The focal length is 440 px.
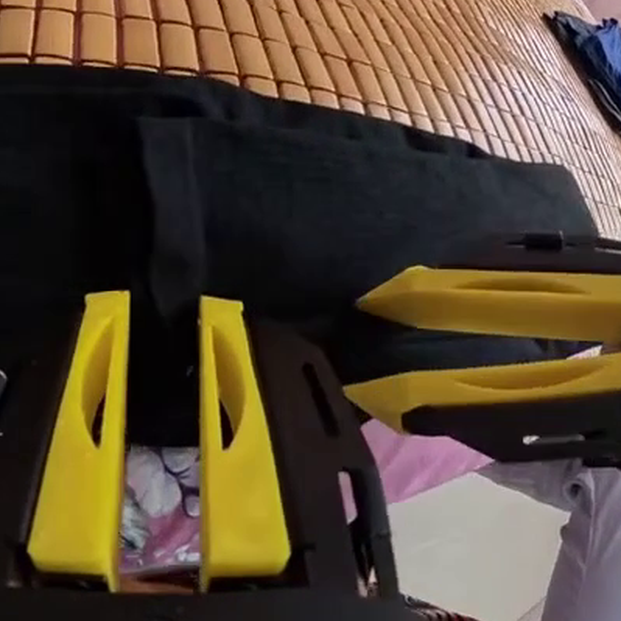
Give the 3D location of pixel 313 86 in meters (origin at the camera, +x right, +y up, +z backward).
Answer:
(0.010, 0.165, -0.306)

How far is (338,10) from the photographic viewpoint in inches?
14.58

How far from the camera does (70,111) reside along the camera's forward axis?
0.19 m

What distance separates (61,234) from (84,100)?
0.253ft

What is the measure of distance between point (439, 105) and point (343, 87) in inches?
4.98

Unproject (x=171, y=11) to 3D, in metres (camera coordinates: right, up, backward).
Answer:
(-0.085, 0.214, -0.258)

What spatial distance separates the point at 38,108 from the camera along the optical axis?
0.584 ft

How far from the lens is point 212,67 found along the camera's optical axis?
26.1cm

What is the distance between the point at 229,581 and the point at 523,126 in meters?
0.57

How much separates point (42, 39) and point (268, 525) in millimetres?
281

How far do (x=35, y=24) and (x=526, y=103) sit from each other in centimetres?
56.2

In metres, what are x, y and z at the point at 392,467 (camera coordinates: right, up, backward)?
(0.057, -0.100, -0.279)

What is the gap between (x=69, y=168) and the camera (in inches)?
7.15

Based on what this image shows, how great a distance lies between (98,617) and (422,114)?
41.5cm

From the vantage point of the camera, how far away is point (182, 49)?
9.95 inches

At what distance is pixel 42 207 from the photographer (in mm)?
175

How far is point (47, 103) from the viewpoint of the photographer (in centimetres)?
18.1

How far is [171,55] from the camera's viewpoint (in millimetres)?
247
